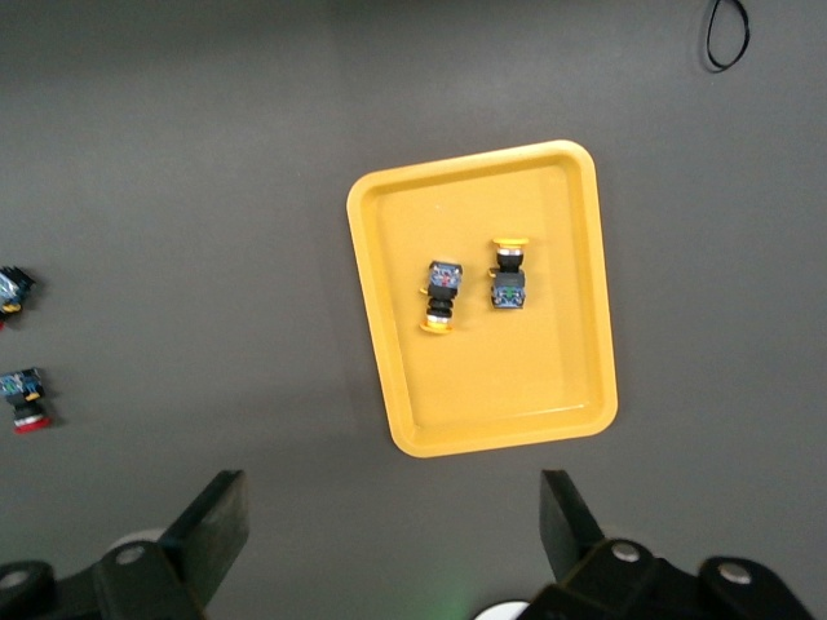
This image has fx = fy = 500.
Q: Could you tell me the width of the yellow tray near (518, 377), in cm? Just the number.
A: 26.4
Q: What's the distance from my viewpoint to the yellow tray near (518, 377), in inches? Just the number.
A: 23.7
